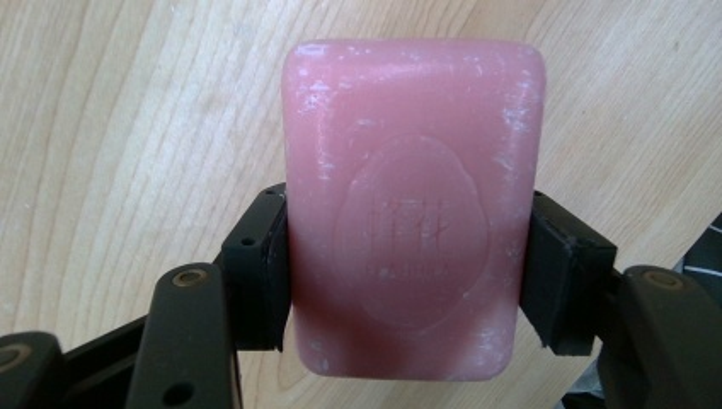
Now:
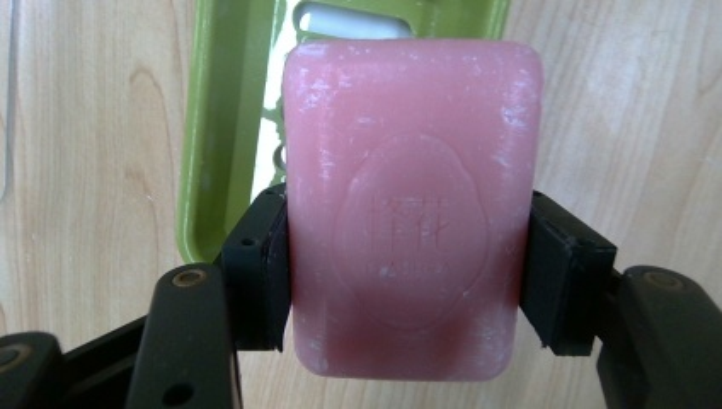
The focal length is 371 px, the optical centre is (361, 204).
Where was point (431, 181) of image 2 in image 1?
moved
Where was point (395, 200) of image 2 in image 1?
moved
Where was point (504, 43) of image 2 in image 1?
moved
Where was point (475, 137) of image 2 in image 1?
moved
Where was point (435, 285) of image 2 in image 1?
moved
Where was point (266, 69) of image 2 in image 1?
out of view
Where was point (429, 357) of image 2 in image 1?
moved
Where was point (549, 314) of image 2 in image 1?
on the gripper
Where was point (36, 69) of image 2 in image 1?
out of view
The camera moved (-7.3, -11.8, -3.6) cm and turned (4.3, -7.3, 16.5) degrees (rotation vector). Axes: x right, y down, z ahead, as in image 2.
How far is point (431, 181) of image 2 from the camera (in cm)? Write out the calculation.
Same point in image 1: it moved, so can't triangulate
Depth ~ 6.7 cm
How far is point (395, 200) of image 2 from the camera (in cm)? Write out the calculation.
Same point in image 1: it moved, so can't triangulate
Depth ~ 6.7 cm
